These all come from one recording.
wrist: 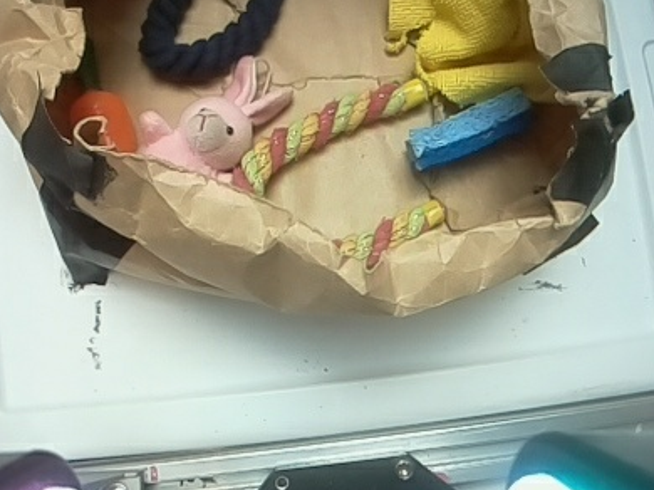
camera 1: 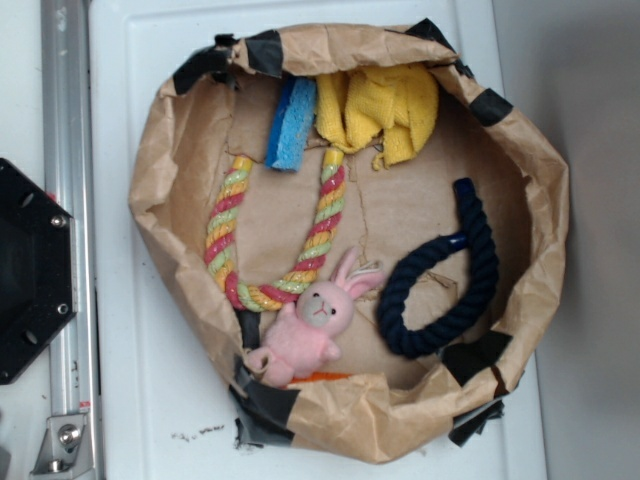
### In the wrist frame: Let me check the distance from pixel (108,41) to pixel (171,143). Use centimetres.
8.1

